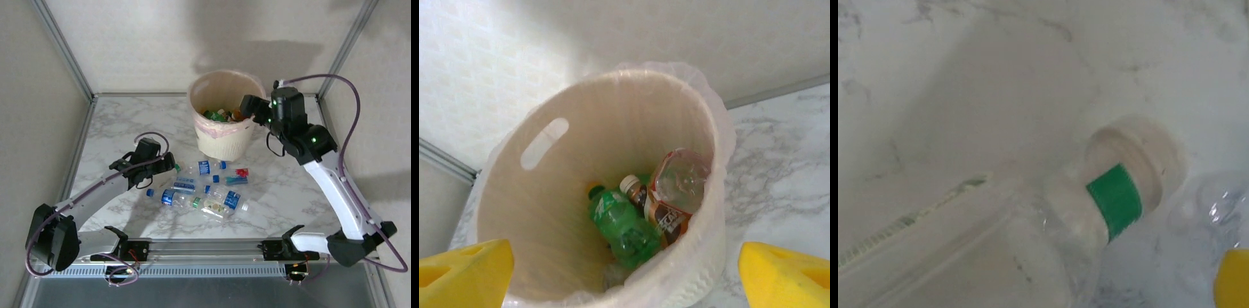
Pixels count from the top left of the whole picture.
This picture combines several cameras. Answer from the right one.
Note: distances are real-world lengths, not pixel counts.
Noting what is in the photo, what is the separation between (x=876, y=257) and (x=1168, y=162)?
117 millimetres

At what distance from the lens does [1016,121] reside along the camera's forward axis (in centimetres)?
20.5

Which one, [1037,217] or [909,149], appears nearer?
[1037,217]

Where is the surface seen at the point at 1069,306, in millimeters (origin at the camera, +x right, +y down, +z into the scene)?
(8, 50, 152)

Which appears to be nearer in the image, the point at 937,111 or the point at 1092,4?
the point at 937,111

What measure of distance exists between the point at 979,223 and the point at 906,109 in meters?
0.072

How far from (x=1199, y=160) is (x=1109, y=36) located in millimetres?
79

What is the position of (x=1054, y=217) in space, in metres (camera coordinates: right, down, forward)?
(0.004, 0.022, 0.160)

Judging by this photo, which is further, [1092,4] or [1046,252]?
[1092,4]

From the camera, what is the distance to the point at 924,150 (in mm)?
190

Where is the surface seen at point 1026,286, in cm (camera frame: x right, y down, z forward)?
(-0.5, 4.2, 14.4)

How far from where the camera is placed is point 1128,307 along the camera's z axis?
222mm

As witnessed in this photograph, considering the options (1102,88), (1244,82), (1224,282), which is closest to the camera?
(1224,282)

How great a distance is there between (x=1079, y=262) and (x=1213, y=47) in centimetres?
14.8

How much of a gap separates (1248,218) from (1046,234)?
84mm

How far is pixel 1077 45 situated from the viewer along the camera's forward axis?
217 mm

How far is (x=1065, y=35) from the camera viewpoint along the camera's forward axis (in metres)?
0.215

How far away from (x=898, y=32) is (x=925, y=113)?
38 millimetres

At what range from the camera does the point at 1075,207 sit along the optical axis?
0.544 ft

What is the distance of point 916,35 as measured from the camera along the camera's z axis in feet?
0.626

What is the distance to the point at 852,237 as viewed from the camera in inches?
7.05

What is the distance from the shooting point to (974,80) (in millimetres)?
199

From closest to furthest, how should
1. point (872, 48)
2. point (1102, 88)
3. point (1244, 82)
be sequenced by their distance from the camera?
point (872, 48) < point (1102, 88) < point (1244, 82)
